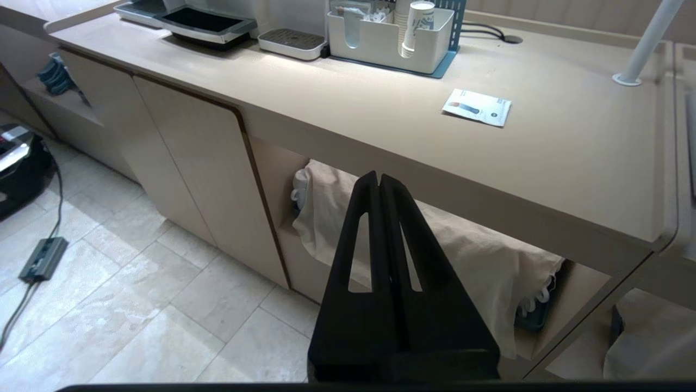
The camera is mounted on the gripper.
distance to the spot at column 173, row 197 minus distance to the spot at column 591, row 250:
36 in.
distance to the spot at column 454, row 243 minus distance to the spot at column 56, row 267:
-27 in.
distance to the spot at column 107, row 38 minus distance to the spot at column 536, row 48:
6 in.
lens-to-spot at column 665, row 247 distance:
19 in.
